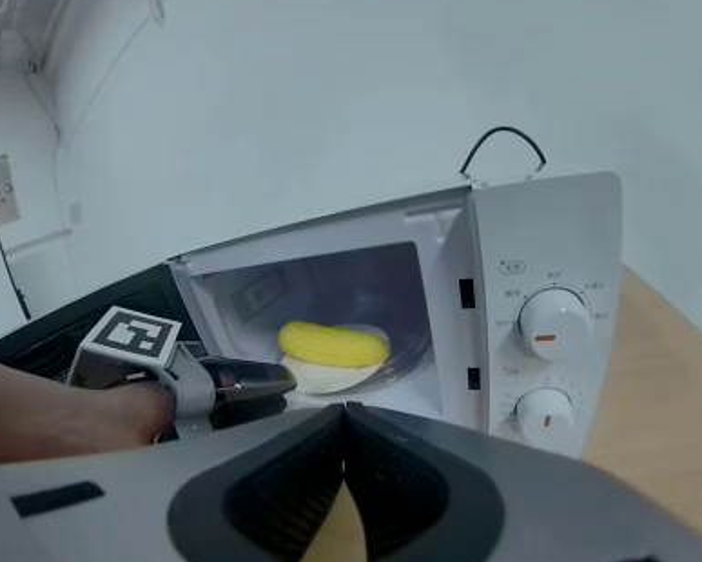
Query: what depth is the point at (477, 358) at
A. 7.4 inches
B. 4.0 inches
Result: A
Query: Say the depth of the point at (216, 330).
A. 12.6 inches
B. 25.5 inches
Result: A
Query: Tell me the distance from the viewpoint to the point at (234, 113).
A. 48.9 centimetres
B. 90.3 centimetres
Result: A
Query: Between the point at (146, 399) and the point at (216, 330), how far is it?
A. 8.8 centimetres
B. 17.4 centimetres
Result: B
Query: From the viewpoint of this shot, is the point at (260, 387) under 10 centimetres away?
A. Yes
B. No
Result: B
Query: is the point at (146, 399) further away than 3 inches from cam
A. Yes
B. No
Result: A
